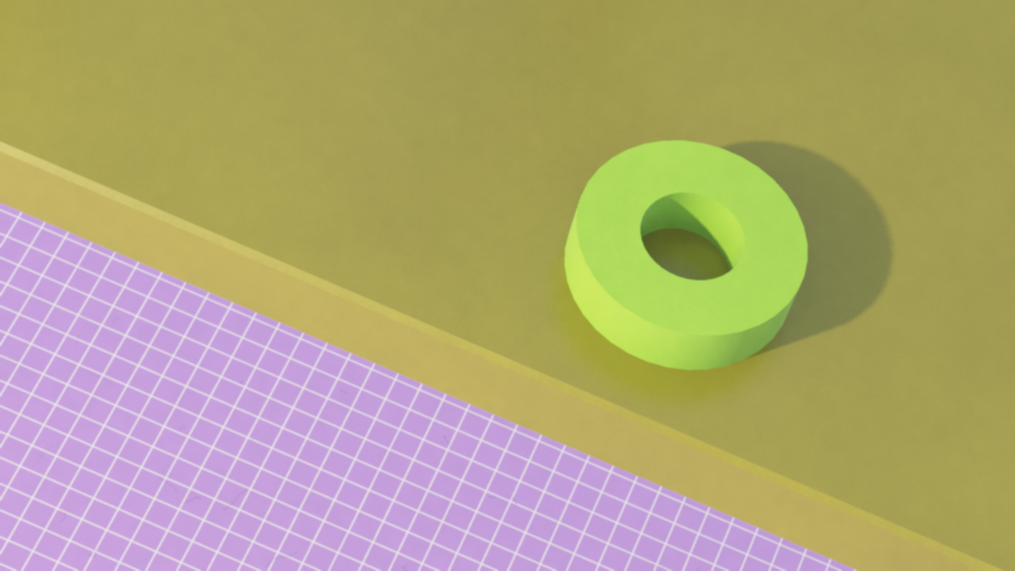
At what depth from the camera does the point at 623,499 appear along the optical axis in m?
1.960

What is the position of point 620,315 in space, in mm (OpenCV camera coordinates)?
(33, 9, 952)

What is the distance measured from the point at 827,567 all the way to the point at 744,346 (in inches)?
40.04

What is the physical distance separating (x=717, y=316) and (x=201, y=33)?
0.610ft

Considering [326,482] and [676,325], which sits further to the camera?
[326,482]

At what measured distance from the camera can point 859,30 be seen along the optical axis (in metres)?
1.049

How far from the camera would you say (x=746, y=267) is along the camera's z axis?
37.95 inches

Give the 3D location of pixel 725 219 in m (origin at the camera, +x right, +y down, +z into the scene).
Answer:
(0.066, -0.020, 0.979)

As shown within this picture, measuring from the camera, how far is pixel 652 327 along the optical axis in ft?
3.112

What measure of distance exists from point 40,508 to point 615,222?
984 mm

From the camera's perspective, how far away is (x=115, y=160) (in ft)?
3.183

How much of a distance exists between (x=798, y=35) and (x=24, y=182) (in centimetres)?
25.4

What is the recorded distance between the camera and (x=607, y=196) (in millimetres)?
970

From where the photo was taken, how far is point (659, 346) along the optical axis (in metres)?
0.955

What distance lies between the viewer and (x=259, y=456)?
1934 millimetres

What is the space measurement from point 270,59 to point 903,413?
0.732 feet

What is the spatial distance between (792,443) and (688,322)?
1.87 inches

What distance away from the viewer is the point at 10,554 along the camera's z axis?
6.131ft

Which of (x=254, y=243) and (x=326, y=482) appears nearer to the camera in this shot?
(x=254, y=243)

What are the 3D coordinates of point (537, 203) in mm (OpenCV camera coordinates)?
(9, -25, 988)
